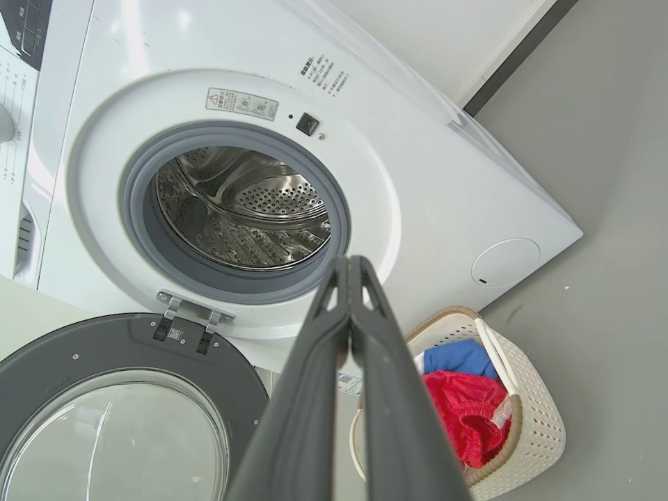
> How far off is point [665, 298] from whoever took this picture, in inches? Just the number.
16.9
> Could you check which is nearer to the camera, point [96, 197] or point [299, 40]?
point [299, 40]
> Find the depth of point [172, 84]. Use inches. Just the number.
15.3
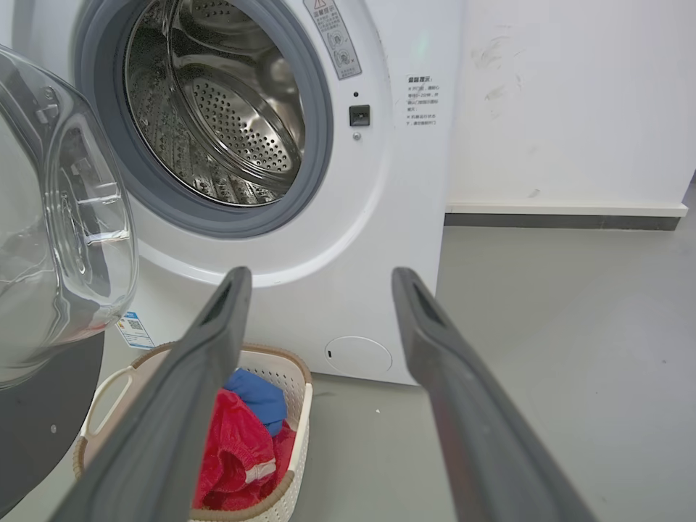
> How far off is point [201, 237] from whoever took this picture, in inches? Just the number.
20.8
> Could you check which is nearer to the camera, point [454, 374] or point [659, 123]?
point [454, 374]
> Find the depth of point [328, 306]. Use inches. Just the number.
21.6
